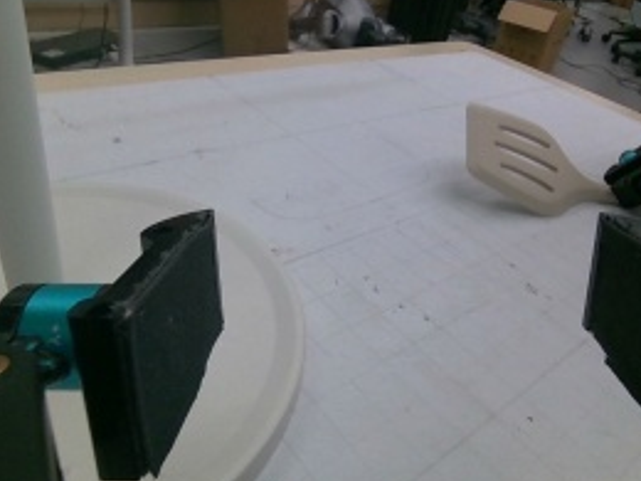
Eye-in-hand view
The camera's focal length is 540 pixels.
### Find the depth of pixel (245, 329).
a) 23 cm
b) 39 cm
a) 23 cm

### Camera-to-pixel (252, 279) range?
a) 26 cm
b) 17 cm
a) 26 cm

### From where this photo was taken, how far away is pixel (587, 25)?
a) 184 cm
b) 359 cm
c) 702 cm
d) 1370 cm
b) 359 cm

### is pixel (176, 452) further away than 40 cm from cam
a) Yes
b) No
b) No

### Is pixel (590, 235) nearer to the camera than pixel (472, 358), or the other way round?
a) pixel (472, 358)
b) pixel (590, 235)
a) pixel (472, 358)

